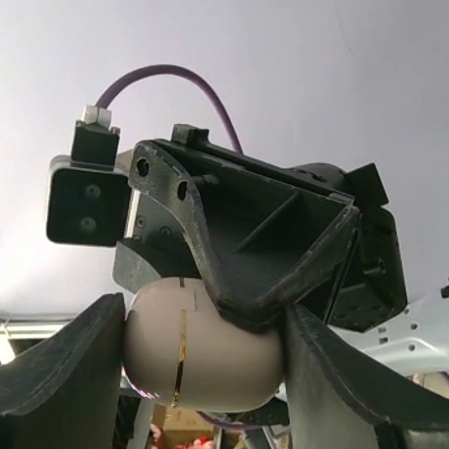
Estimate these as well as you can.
Measured sideways from the fingers, the position of the charging case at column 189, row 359 is 0.3 centimetres to the left.
